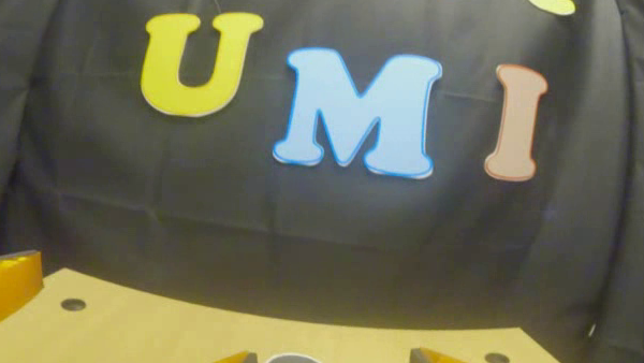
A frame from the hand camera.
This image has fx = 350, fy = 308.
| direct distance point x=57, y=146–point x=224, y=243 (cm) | 63 |
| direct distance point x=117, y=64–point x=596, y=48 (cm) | 138 |
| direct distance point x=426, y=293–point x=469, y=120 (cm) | 47 |
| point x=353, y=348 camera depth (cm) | 58 |
